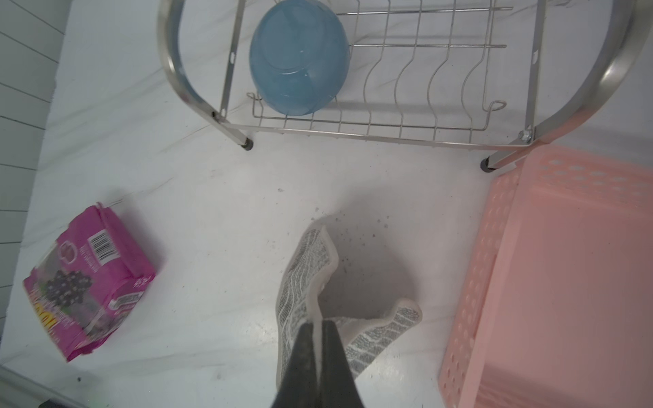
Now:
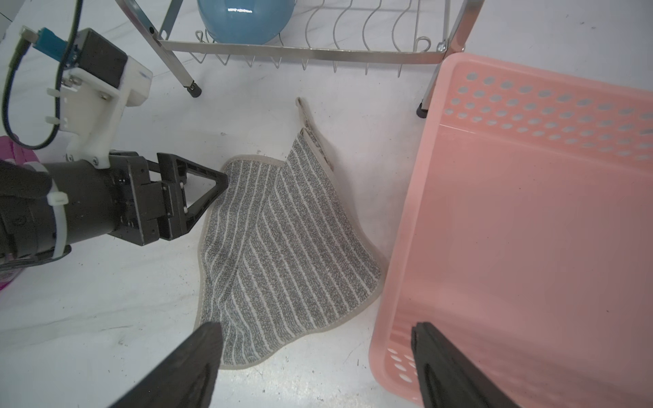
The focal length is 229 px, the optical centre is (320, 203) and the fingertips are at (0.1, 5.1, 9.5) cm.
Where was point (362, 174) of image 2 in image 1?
[422, 234]
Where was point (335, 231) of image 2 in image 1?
[398, 291]
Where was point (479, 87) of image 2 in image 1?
[568, 170]
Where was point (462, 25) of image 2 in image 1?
[565, 127]
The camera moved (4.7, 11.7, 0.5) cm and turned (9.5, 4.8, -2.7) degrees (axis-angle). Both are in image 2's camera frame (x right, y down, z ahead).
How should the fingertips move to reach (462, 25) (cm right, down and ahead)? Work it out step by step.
Same point in image 1: (565, 127)
Lens distortion: small
Corrected for the turn = (565, 127) rotated by (-9.5, -4.8, 2.7) degrees = (522, 181)
Disparity in y = 181 - 25 = 156 px
Pixels from centre = 181 - 203 = -22 px
Depth = (focal length × move down - pixels from centre × move ahead) / disparity = (229 × 11.7 - (-22) × 0.5) / 156 = (2679.3 - (-11)) / 156 = 2690.3 / 156 = 17.2 cm
Right of the camera ≈ 10.7 cm
Down from the camera ≈ -12.5 cm
Offset = (right, down, depth) - fingertips = (10.7, -12.5, 17.2) - (0.1, 5.1, 9.5) = (10.6, -17.6, 7.7) cm
Between the fingers? no
